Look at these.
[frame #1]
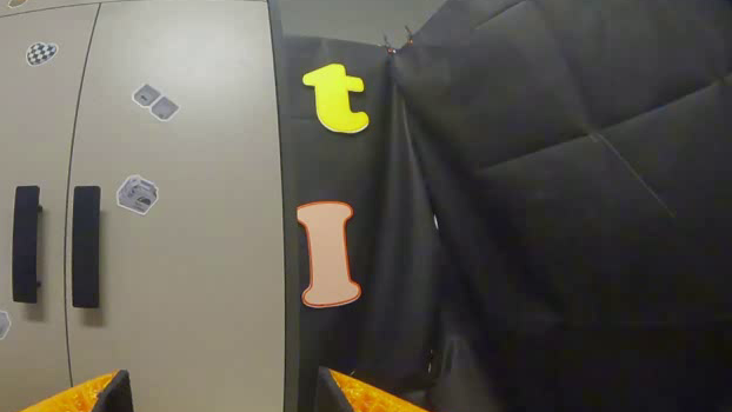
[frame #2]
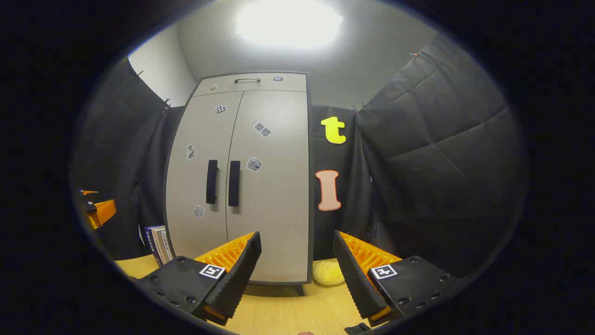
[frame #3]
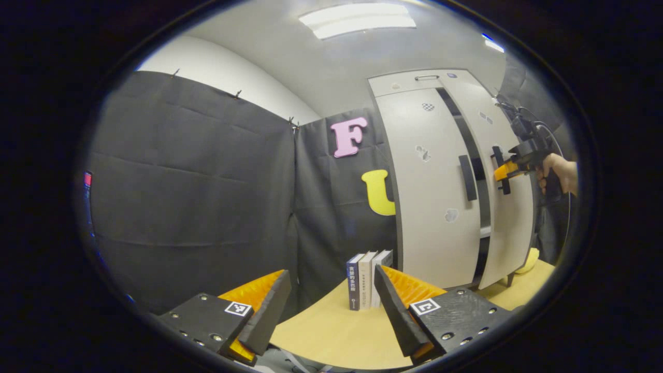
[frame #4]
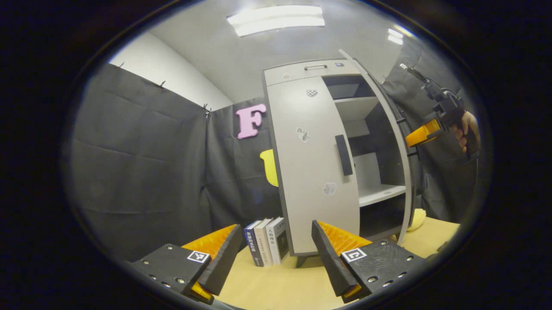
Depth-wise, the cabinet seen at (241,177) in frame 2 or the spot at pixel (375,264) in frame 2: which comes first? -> the spot at pixel (375,264) in frame 2
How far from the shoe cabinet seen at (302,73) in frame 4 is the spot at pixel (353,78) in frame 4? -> I get 271 millimetres.
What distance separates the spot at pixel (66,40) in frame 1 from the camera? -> It's roughly 346 millimetres from the lens.
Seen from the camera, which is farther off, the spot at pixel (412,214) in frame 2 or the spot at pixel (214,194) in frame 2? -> Farther: the spot at pixel (412,214) in frame 2
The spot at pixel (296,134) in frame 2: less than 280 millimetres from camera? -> no
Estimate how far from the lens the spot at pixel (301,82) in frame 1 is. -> Maybe 1177 millimetres.
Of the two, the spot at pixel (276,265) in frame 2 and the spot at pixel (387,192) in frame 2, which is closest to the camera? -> the spot at pixel (276,265) in frame 2
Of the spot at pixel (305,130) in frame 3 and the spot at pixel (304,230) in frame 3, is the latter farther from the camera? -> no
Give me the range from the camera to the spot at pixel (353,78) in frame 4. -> Somewhere near 502 millimetres.
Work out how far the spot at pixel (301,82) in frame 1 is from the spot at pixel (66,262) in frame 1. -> Roughly 1030 millimetres.
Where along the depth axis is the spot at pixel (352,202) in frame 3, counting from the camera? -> Maybe 1076 millimetres.
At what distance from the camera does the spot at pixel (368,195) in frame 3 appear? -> Approximately 1036 millimetres.
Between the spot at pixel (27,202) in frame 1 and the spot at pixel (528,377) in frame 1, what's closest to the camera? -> The spot at pixel (27,202) in frame 1, by the look of it.
